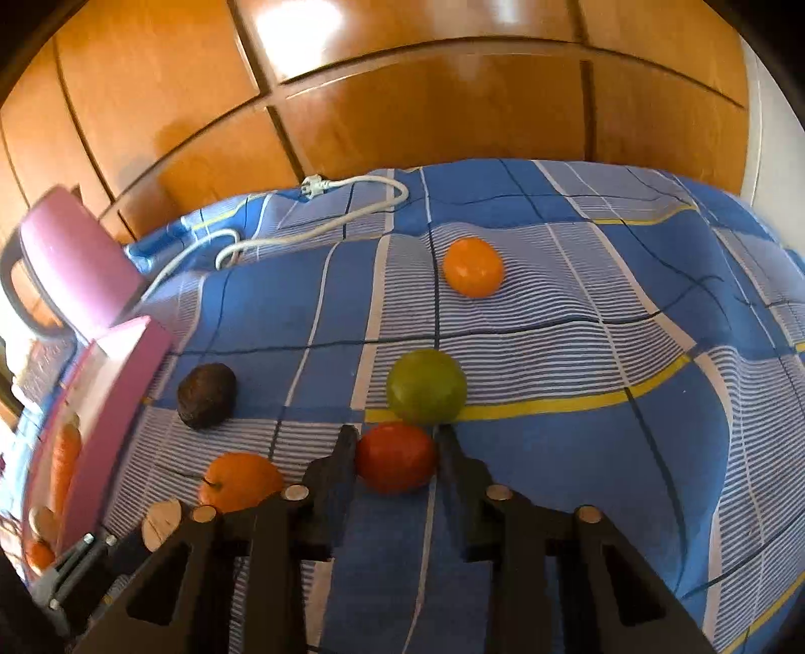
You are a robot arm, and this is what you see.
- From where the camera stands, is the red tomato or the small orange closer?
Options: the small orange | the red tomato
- the red tomato
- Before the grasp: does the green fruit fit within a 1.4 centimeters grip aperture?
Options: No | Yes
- No
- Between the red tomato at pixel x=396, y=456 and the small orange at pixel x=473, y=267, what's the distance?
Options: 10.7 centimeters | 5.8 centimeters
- 10.7 centimeters
